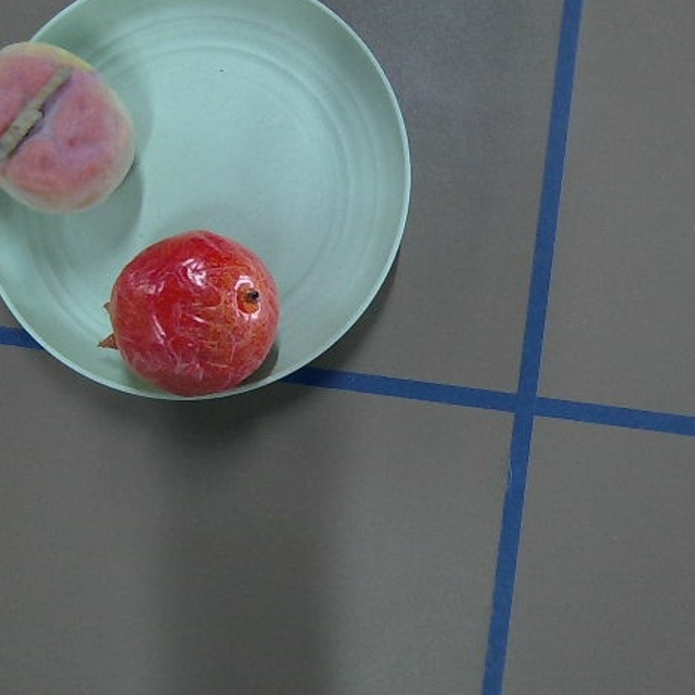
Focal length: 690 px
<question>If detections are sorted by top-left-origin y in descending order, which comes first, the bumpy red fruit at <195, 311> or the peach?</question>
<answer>the bumpy red fruit</answer>
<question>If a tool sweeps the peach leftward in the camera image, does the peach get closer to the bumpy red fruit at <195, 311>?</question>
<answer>no</answer>
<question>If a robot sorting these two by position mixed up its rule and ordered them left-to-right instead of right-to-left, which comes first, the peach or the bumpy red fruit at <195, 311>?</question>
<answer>the peach</answer>
